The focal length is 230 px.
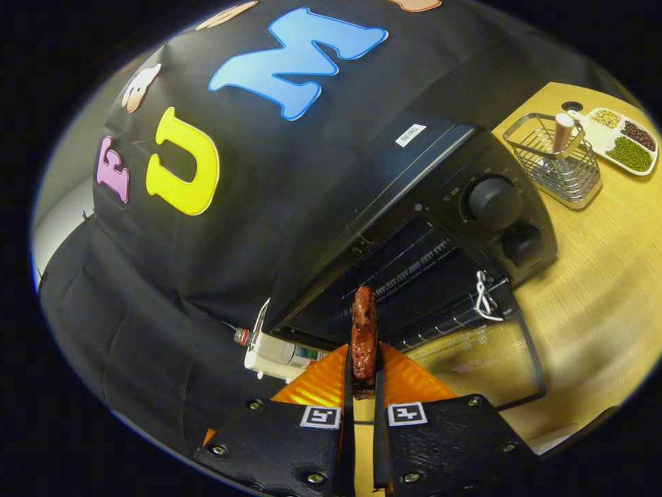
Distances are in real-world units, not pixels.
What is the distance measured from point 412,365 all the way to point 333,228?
150mm

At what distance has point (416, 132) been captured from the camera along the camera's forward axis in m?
0.156

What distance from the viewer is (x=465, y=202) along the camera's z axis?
0.390 feet

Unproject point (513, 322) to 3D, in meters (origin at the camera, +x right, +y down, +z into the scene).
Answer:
(0.163, 0.077, 0.142)

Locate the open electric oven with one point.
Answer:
[440,228]

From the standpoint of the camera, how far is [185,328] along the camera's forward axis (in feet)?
2.993

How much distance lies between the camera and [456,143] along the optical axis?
3.86 inches

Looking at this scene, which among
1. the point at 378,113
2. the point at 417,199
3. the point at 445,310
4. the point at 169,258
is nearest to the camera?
the point at 417,199

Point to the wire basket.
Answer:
(554, 162)

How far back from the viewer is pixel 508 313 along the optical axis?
5.90 inches

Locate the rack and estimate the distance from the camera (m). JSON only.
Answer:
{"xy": [426, 283], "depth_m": 0.285}

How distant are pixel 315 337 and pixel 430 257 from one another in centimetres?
19.3

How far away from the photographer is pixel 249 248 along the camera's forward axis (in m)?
0.703

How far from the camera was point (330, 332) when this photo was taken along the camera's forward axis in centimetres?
28.2

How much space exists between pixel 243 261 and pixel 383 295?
0.562 m

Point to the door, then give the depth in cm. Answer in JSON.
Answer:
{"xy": [488, 352], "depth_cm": 14.8}

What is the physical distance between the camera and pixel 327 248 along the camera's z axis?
19.3 centimetres

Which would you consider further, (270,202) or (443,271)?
(270,202)

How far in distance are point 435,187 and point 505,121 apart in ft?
1.511

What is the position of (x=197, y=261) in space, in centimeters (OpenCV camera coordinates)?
(-51.8, 5.1, 75.0)

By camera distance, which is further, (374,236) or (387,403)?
(374,236)
